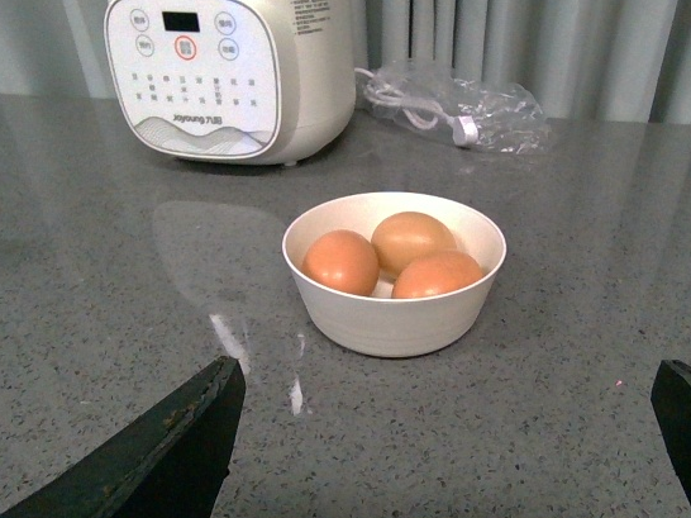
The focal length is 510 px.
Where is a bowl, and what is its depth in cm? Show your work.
Location: (376, 326)
Edge pixels: (292, 274), (495, 274)
Apparent span = 495 − 292 = 203 px
Physical span ≈ 9.7 cm
Depth = focal length × physical span / apparent span = 510 × 9.7 / 203 = 24.4 cm
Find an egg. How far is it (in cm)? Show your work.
Location: (339, 260)
Edge pixels: (309, 248), (379, 272)
Apparent span = √((379 − 309)² + (272 − 248)²) = 74 px
Physical span ≈ 4.0 cm
Depth = focal length × physical span / apparent span = 510 × 4.0 / 74 = 27.6 cm
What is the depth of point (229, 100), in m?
0.420
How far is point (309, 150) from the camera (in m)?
0.477
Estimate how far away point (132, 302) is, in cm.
29.7
